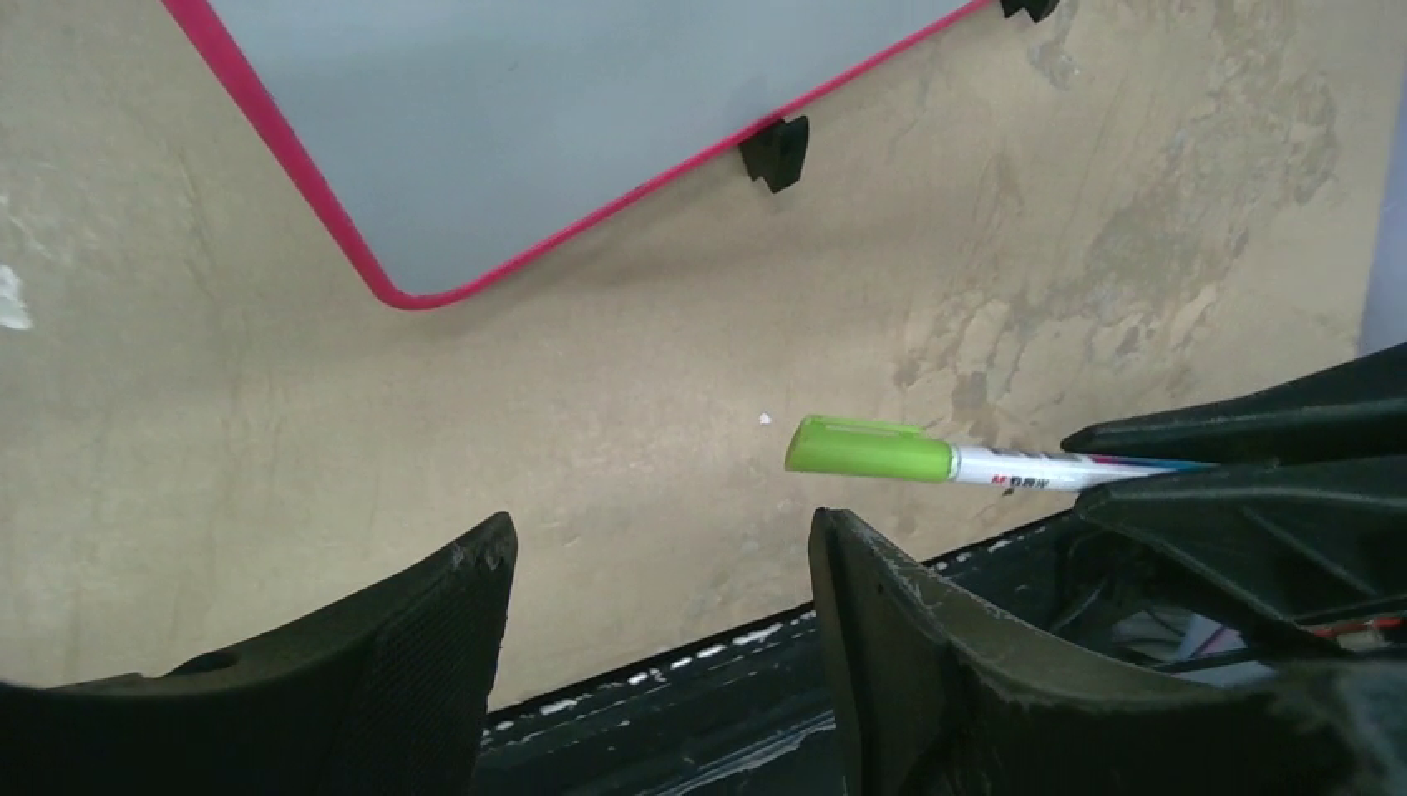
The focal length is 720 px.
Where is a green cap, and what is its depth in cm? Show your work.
Pixel: (837, 446)
Edges: (792, 441), (952, 455)
Apparent size = √((952 - 792)² + (455 - 441)²) = 161 px
Physical size ≈ 4.1 cm
Distance = focal length × physical size / apparent size = 720 × 4.1 / 161 = 18.3 cm
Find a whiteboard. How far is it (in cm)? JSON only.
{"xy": [472, 123], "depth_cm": 16.5}
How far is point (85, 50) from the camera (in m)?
0.19
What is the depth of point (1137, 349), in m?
0.42
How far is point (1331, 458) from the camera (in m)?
0.17
